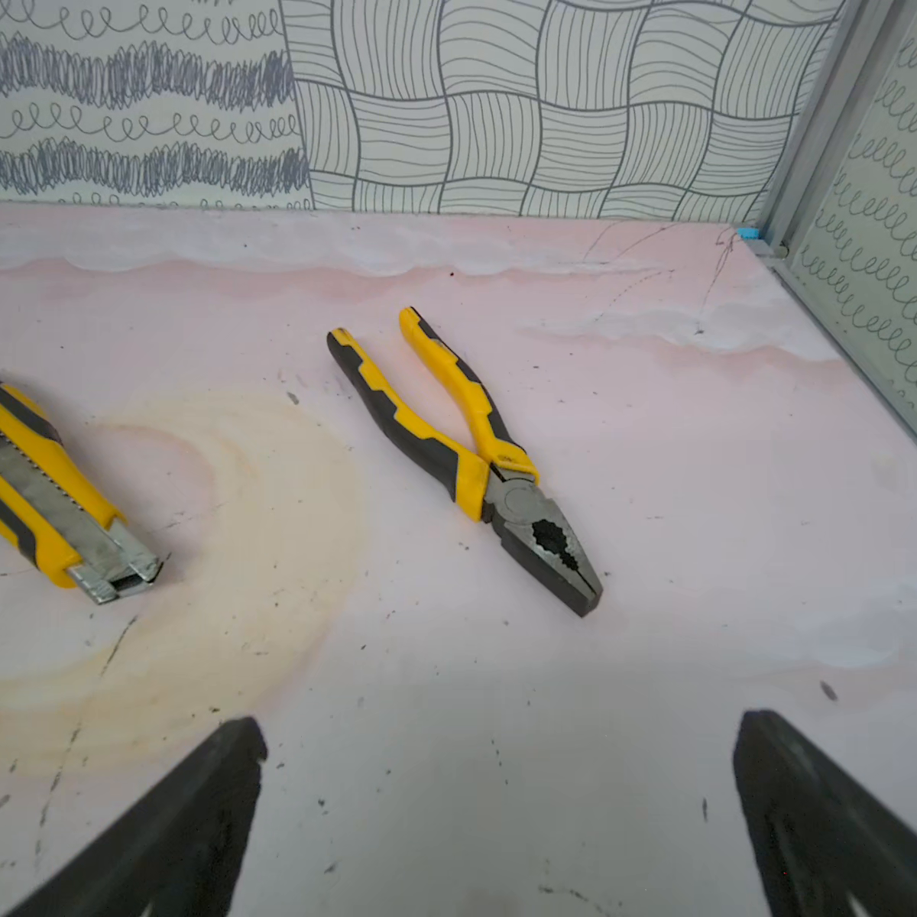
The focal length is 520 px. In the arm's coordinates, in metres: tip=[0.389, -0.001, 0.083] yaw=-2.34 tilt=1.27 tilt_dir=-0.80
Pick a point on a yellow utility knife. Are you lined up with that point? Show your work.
Yellow utility knife: at (21, 476)
Where the gripper would land if lowered straight down: (475, 837)
Offset right in the image ≈ -0.172 m
Offset up in the image ≈ 0.098 m
Image right, in the arm's axes = (cos(yaw), sin(yaw)) = (cos(-2.34), sin(-2.34)) = (-0.696, -0.718)
Image up, in the arm's axes = (-sin(yaw), cos(yaw)) = (0.718, -0.696)
Move = offset right × image right + offset up × image up = -0.172 × (-0.696, -0.718) + 0.098 × (0.718, -0.696) = (0.190, 0.055) m
New position = tip + move = (0.389, -0.001) + (0.190, 0.055) = (0.579, 0.054) m
Distance to move = √(0.190² + 0.055²) = 0.198 m
Lined up (within 0.02 m)? 0.198 ≥ 0.02, so no
